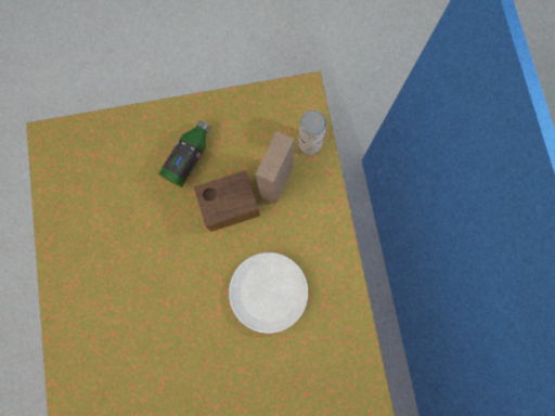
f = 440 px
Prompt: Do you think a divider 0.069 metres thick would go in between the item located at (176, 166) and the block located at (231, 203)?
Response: no

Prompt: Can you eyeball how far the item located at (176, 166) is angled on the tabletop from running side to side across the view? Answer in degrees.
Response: 61 deg

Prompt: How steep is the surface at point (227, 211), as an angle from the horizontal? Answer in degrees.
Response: 1 deg

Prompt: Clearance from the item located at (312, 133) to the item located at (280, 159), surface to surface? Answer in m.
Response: 0.042 metres

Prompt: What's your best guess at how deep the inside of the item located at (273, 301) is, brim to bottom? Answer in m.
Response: 0.017 metres

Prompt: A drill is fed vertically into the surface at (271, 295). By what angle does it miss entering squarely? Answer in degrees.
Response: 0 deg

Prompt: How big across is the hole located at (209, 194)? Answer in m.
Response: 0.028 metres

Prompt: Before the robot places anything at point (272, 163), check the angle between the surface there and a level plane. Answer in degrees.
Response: 0 deg

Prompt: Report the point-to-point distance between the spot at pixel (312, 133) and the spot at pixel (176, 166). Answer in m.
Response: 0.300 metres

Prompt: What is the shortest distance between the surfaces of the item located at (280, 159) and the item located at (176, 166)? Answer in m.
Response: 0.156 metres

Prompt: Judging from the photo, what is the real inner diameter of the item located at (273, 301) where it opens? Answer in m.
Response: 0.159 metres

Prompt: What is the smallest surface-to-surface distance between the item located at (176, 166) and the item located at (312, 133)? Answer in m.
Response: 0.199 metres

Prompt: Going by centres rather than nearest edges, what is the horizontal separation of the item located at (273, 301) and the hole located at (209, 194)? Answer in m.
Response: 0.231 metres

